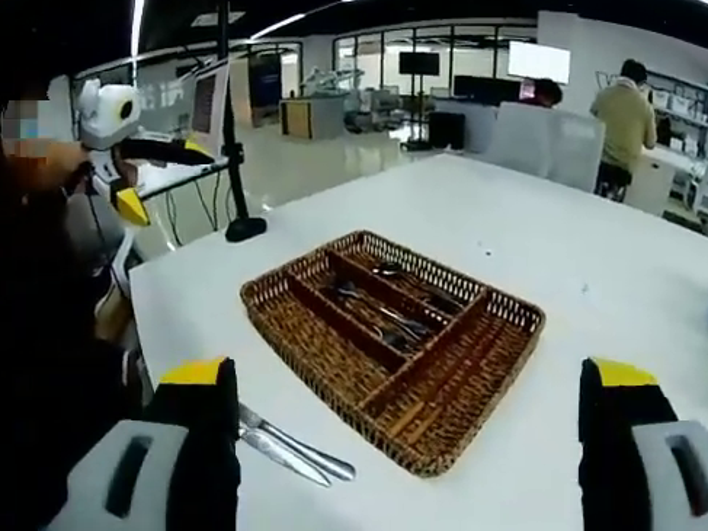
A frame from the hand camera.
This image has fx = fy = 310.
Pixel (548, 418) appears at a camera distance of 10.4 inches.
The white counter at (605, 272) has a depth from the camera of 17.8 inches.
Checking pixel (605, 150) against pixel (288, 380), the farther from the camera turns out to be pixel (605, 150).
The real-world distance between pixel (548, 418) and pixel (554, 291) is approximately 9.9 inches.
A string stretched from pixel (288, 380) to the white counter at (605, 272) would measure 23.1 inches.
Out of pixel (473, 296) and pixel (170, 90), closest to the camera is pixel (473, 296).
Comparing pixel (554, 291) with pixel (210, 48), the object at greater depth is pixel (210, 48).
